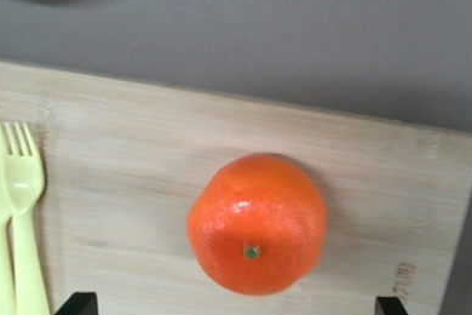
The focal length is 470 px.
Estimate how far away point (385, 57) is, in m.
0.276
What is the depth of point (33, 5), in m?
0.284
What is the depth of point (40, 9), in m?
0.284
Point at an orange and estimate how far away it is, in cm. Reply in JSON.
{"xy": [257, 225], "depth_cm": 23.5}
